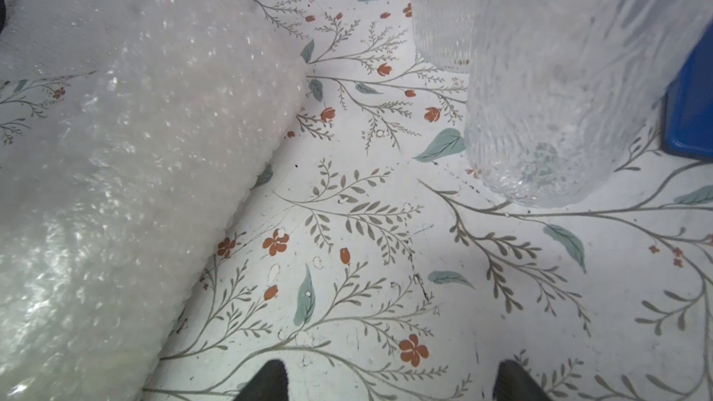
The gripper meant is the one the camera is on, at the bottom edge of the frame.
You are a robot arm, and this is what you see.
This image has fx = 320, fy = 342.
- With respect to the gripper, is the floral table cover near x=669, y=297 located on the left or on the right?
- My answer: right.
- How far apart sideways are the gripper tips and the bubble wrap near x=67, y=271, and in what direction? Give it in centimeters. Roughly is fine.
- 14 cm left.
- Does the TCP fall short of the floral table cover near x=669, y=297 after 7 cm along its heading? Return a boolean.
- false
- Is the bubble wrap near x=67, y=271 still farther away than 6.9 cm along the line the tool tip is pointing? Return a boolean.
- false
